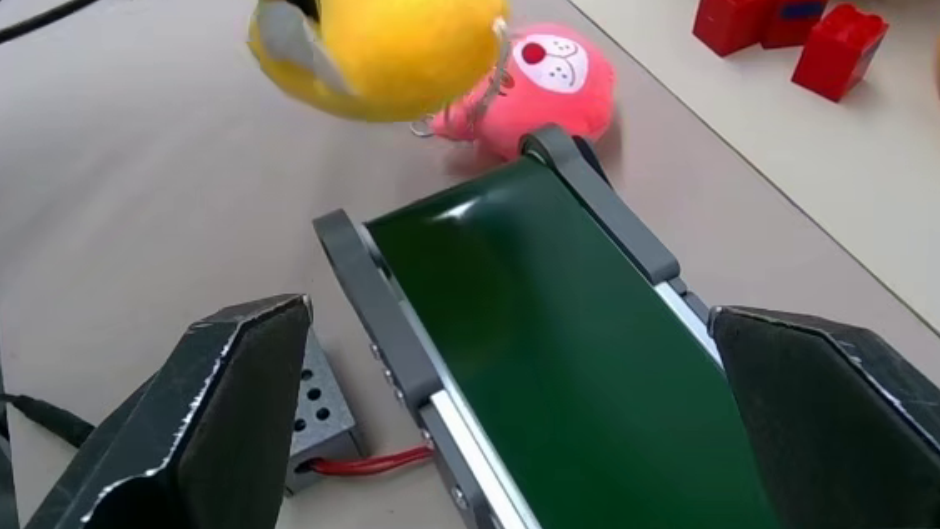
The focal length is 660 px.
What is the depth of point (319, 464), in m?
0.254
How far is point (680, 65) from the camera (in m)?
0.405
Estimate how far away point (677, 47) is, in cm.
41.6
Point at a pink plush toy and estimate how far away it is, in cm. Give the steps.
Position in the image: (557, 74)
Edges: (492, 151), (595, 46)
Span in the image = √((595 - 492)² + (151 - 46)²) = 147 px
Real span ≈ 7.9 cm
Depth = focal length · real span / span in the image = 660 · 7.9 / 147 = 35.5 cm
